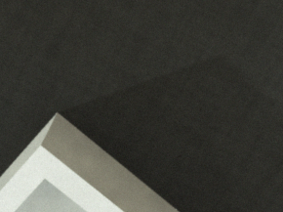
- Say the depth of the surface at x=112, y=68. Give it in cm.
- 17.2 centimetres.
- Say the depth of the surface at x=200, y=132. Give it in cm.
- 17.8 centimetres.
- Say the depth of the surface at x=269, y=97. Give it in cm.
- 17.4 centimetres.
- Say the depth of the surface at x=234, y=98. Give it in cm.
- 17.4 centimetres.
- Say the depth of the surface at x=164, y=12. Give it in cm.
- 16.6 centimetres.
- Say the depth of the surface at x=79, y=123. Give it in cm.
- 17.7 centimetres.
